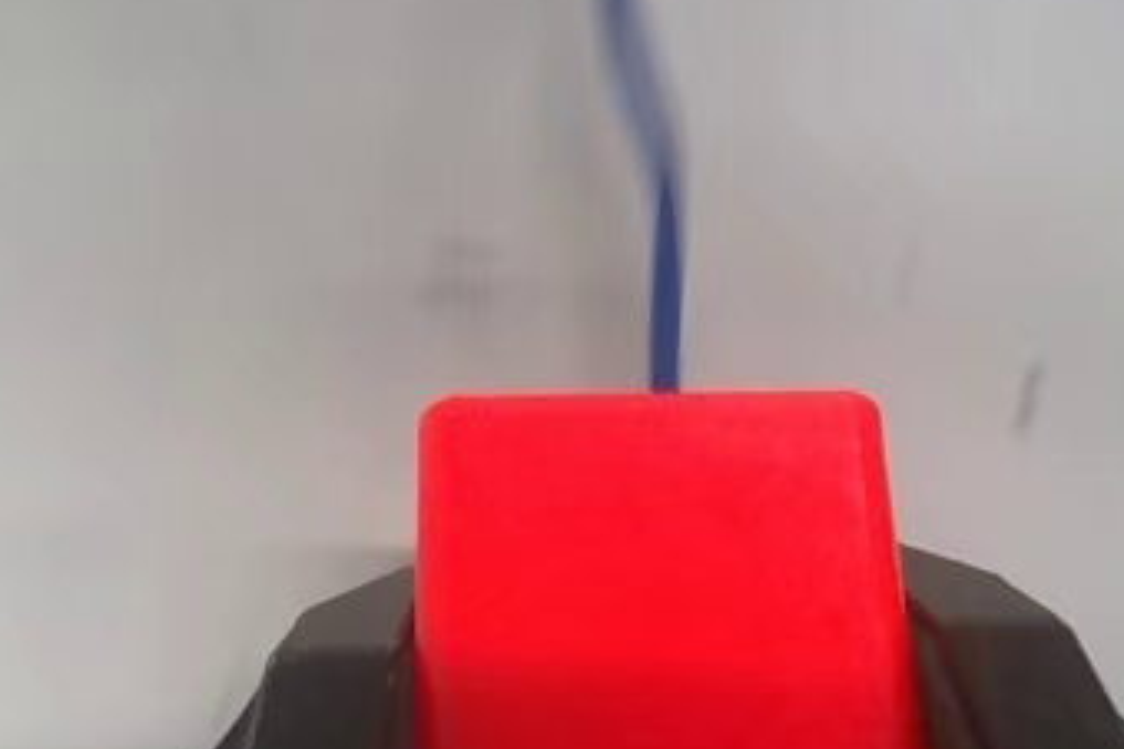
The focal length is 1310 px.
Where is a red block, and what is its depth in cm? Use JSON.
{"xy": [664, 644], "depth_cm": 7.6}
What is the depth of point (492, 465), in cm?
8.1
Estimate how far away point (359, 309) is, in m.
0.120
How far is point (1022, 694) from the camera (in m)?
0.071
